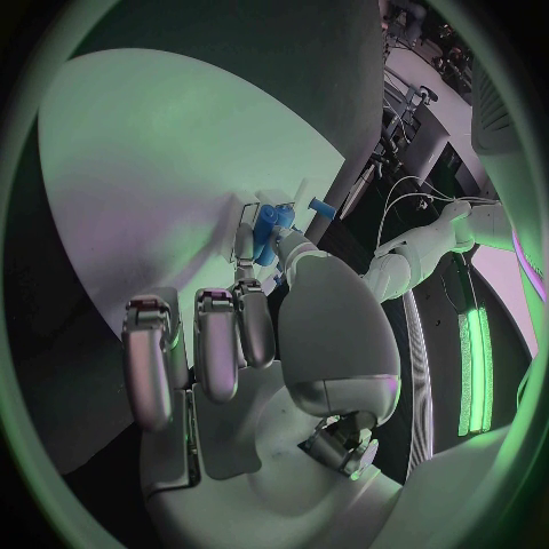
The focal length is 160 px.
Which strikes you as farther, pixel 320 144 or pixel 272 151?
pixel 320 144

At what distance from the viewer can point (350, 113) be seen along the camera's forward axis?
0.544ft

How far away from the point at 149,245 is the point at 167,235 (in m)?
0.013

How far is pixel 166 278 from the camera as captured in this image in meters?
0.104

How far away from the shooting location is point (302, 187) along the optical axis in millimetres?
197

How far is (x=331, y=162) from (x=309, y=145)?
108mm

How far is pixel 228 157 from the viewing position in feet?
0.284

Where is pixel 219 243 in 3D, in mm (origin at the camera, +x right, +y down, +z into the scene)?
(-46, -22, 135)

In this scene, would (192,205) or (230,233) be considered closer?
(192,205)

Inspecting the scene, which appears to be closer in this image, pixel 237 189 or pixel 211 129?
pixel 211 129

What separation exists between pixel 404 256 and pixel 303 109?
0.375 metres

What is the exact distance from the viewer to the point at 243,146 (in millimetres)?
90

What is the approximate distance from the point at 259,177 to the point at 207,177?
0.169 ft

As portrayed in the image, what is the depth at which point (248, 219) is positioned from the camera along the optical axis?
0.126m

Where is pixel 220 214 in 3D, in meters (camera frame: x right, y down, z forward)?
(-0.039, -0.037, 0.114)

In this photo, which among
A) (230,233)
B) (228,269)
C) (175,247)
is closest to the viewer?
(175,247)

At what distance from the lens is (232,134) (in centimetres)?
7.8

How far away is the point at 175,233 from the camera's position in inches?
3.53

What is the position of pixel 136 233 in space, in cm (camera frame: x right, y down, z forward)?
(-7.4, -1.8, 6.5)

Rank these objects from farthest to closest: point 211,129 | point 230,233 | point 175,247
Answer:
point 230,233, point 175,247, point 211,129

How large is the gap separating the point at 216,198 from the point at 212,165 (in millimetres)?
22

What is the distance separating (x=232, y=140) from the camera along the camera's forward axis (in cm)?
8.1

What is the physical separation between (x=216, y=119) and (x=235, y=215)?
0.203 feet
